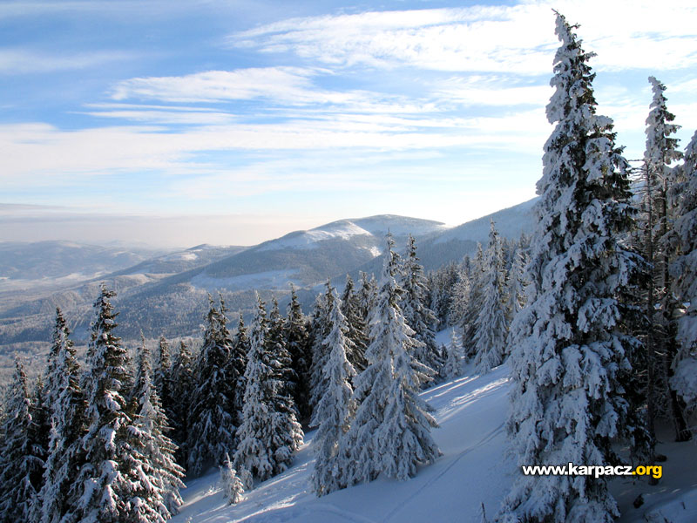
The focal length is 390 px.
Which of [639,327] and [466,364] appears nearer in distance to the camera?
[639,327]

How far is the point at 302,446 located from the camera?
33156 mm

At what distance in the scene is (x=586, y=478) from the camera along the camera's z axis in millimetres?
10328

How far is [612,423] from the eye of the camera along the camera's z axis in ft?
32.8

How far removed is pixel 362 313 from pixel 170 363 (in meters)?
21.2

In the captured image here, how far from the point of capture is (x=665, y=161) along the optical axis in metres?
14.3

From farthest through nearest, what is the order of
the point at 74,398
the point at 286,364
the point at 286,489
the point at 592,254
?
the point at 286,364, the point at 286,489, the point at 74,398, the point at 592,254

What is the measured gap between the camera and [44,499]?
62.2 ft

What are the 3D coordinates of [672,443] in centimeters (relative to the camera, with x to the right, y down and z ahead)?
(1167, 655, 1421)

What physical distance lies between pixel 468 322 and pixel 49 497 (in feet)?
132

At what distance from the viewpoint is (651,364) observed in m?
13.1

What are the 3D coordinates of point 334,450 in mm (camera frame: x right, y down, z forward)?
(-722, 10083, 21062)

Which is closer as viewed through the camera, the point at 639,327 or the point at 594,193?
the point at 594,193

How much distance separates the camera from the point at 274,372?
97.1 feet

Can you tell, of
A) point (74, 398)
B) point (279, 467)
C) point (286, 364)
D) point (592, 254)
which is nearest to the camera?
point (592, 254)

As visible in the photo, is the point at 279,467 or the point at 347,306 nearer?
the point at 279,467

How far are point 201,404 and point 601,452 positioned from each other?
3212cm

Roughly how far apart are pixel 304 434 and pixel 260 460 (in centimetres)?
1029

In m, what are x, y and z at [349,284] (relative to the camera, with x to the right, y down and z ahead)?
(0.14, 2.40, 40.91)

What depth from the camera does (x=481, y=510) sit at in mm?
13781

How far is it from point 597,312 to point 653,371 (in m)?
6.56

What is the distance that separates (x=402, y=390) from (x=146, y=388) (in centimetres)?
1875

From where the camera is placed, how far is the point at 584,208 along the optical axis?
1067cm
